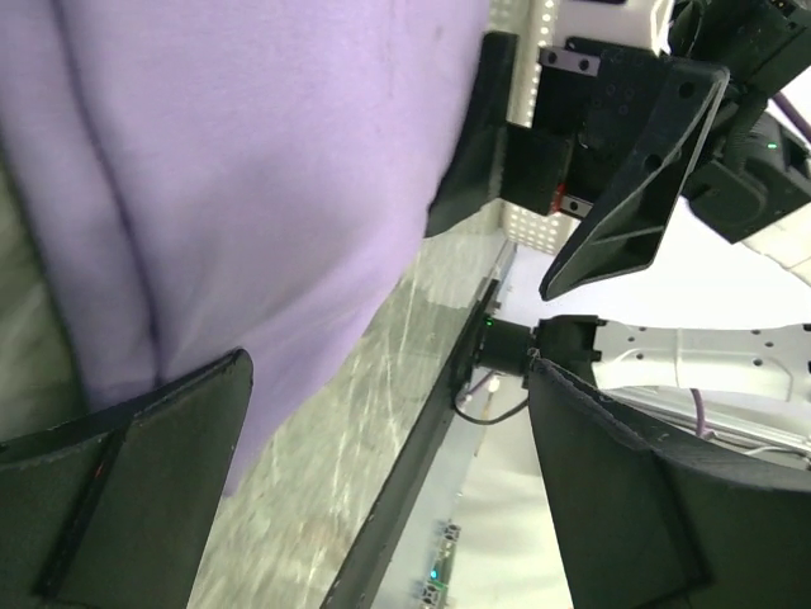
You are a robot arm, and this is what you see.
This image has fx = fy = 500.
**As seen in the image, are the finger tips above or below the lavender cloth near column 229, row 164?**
below

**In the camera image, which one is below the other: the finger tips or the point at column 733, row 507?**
the point at column 733, row 507

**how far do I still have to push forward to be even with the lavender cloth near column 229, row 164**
about 0.6 in

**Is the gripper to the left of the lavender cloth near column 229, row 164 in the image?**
no

